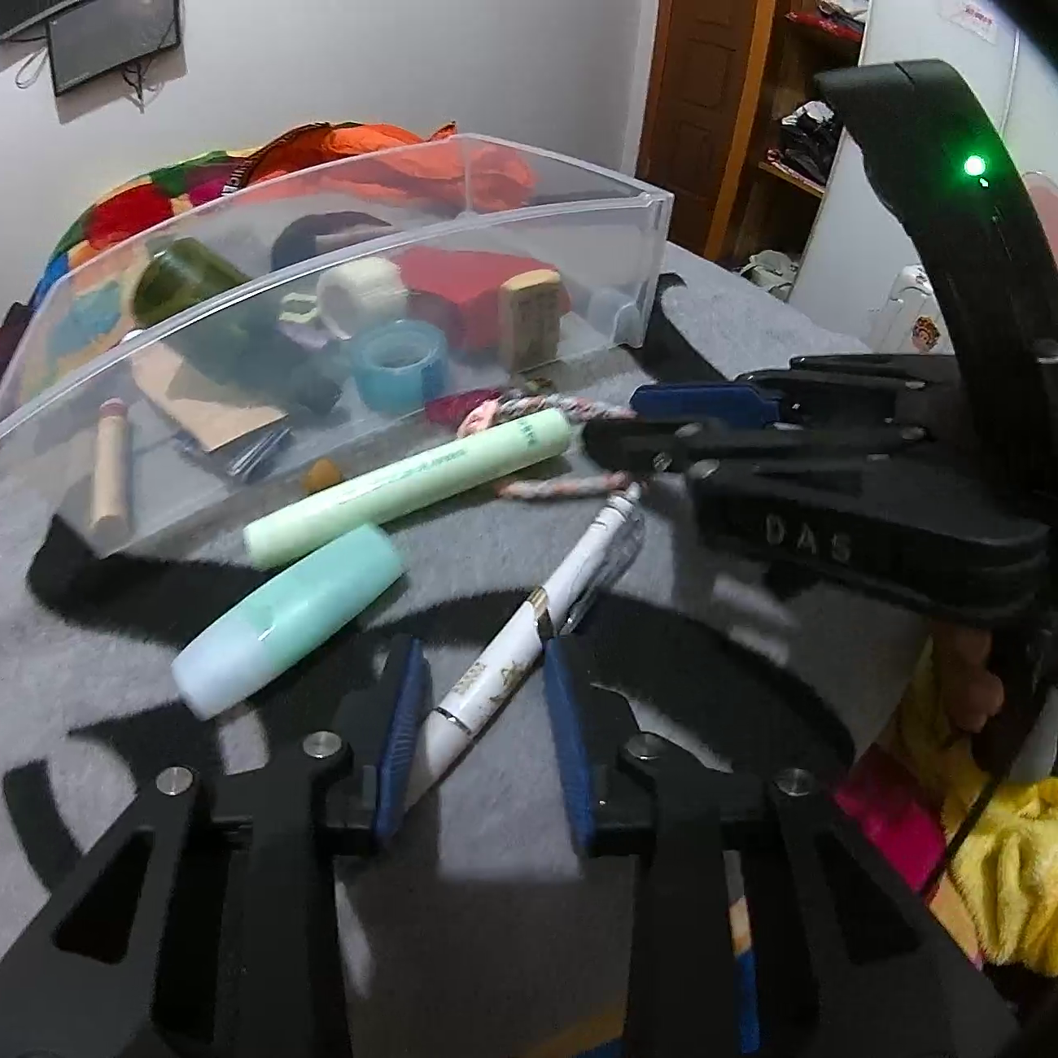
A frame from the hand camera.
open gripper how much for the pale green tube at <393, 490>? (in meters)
0.015 meters.
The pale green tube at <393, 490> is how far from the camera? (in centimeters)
14.3 centimeters.
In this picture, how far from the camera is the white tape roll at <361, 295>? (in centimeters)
13.4 centimeters.
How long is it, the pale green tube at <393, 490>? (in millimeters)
106 millimeters.
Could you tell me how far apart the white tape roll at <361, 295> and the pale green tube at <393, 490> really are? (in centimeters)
6.0 centimeters.
